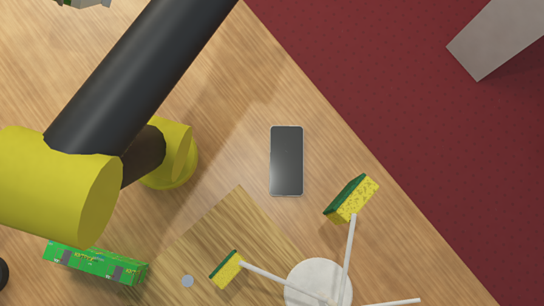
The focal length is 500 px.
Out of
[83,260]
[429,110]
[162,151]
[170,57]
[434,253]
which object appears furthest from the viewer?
[429,110]

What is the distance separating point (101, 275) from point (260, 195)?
0.327 metres

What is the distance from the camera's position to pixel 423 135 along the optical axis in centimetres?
189.3

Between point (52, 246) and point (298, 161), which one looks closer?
point (52, 246)

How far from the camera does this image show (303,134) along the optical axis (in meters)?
1.009

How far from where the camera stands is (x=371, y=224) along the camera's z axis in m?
0.990

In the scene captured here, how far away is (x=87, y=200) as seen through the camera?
480mm

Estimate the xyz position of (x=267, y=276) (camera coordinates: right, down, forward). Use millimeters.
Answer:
(-7, 188, 757)

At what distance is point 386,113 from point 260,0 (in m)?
0.661

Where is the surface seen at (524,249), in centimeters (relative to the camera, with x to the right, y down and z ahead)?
(92.6, 35.6, 183.2)

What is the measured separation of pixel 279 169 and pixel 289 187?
0.042 meters

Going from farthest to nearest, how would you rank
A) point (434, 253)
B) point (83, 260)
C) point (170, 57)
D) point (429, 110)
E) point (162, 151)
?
point (429, 110), point (434, 253), point (83, 260), point (162, 151), point (170, 57)

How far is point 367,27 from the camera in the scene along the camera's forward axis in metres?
1.961

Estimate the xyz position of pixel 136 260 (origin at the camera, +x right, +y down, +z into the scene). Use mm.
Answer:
(-258, 205, 955)

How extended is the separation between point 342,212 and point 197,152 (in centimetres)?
36.5

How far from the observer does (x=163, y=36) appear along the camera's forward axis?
1.770 ft

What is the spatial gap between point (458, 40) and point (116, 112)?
163.7cm

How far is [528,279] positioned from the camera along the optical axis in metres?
1.814

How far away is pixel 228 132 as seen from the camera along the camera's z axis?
101.2 cm

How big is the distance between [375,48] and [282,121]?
1.061 metres

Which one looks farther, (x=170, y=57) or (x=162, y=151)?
(x=162, y=151)

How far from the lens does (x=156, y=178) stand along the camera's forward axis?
37.61 inches
